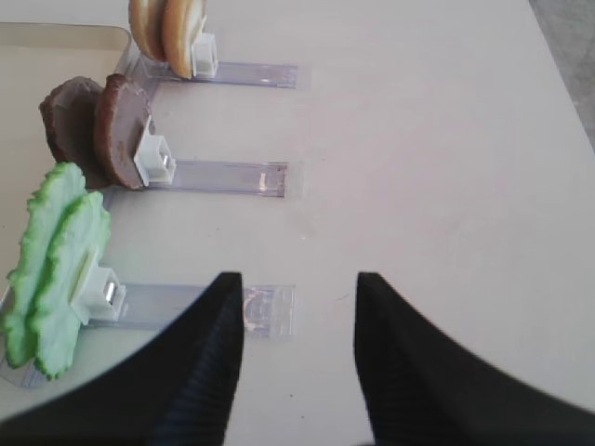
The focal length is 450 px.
The real-world distance between the surface at 42,335 and the surface at 40,244 is approximately 4.3 cm.
Between the surface at 470,100 and the surface at 40,244, the lens is nearest to the surface at 40,244.
Of the two, the surface at 356,52 and the surface at 276,339, the one nearest the camera is the surface at 276,339.
Straight-line distance, the surface at 356,52 to the surface at 276,339: 31.9 cm.
The straight-line distance between the surface at 85,217 and the surface at 240,210 is 12.4 cm.
Between the surface at 240,210 and the surface at 42,335, the one lying at greater depth is the surface at 240,210.
The surface at 85,217 lies at roughly 24.4 cm from the camera.
